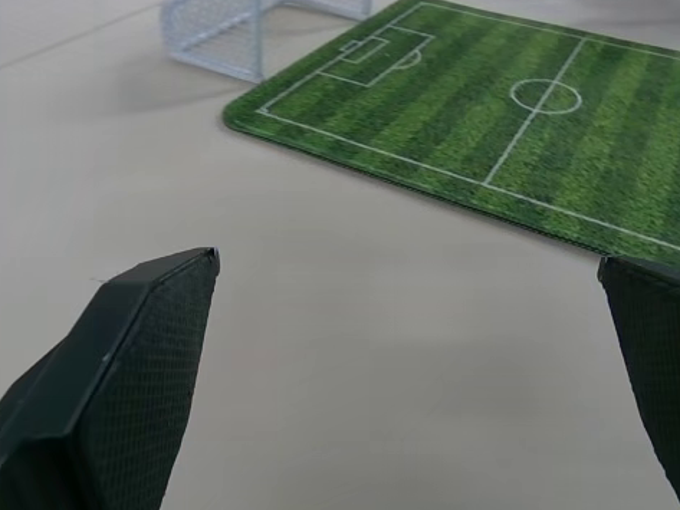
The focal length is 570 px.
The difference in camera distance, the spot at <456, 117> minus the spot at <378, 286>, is 74 mm.
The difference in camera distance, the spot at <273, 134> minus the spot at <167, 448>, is 157 mm.
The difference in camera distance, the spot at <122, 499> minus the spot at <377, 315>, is -97 mm.
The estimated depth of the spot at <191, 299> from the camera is 93 mm.
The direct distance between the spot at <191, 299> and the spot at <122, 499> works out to 33 mm.
